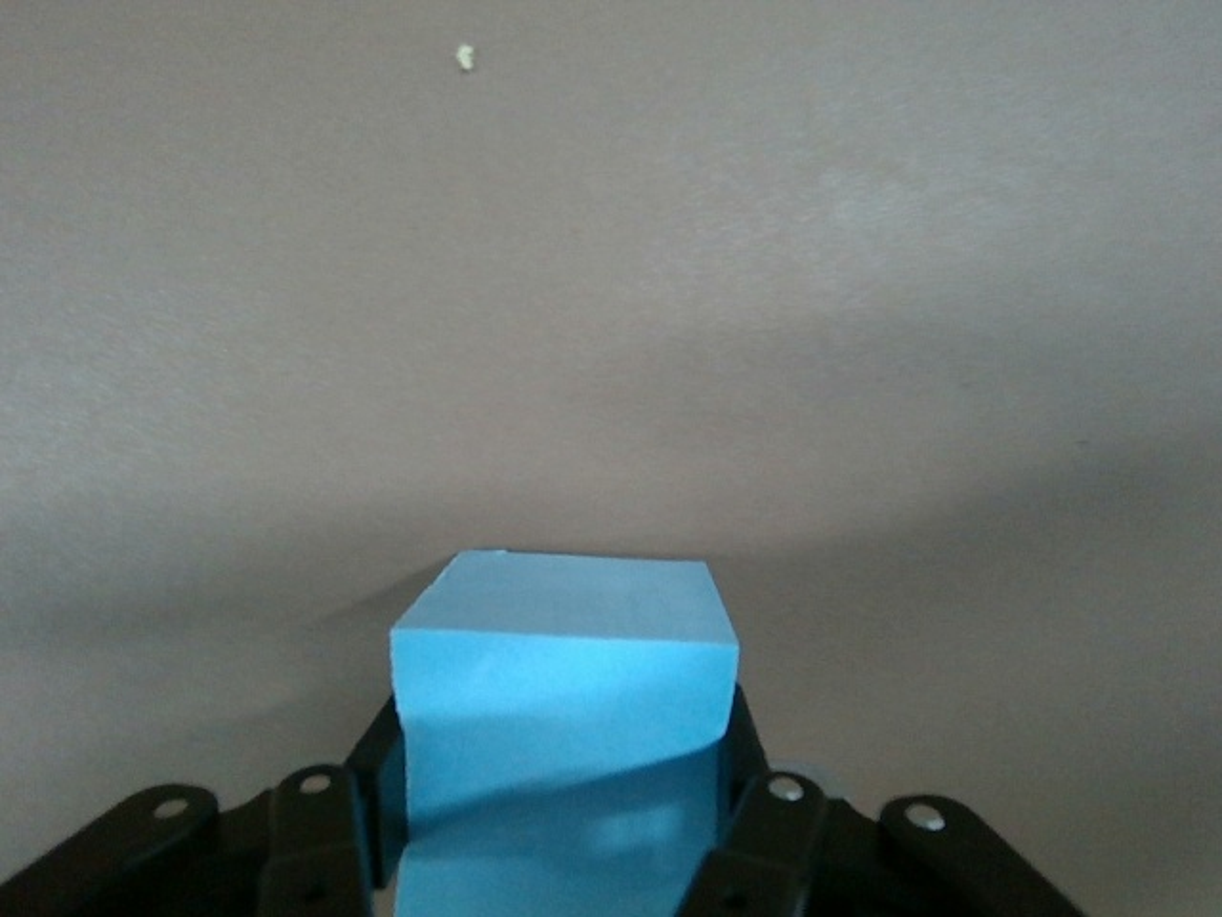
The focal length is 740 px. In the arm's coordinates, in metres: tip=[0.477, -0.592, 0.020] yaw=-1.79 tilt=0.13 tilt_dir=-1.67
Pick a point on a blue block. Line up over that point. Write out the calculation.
Blue block: at (568, 673)
Spot straight below the gripper: (570, 746)
Error right in the picture ~ -0.001 m
Error up in the picture ~ 0.028 m
Picture right, in the arm's axes = (cos(yaw), sin(yaw)) = (cos(-1.79), sin(-1.79)) = (-0.217, -0.976)
Picture up, in the arm's axes = (-sin(yaw), cos(yaw)) = (0.976, -0.217)
Move = error right * picture right + error up * picture up = -0.001 * (-0.217, -0.976) + 0.028 * (0.976, -0.217) = (0.028, -0.005) m
New position = tip + move = (0.477, -0.592) + (0.028, -0.005) = (0.505, -0.597) m
Length of the move = sqrt(0.028**2 + (-0.005)**2) = 0.028 m
Lined up already (within 0.02 m)? 0.028 >= 0.02, so no
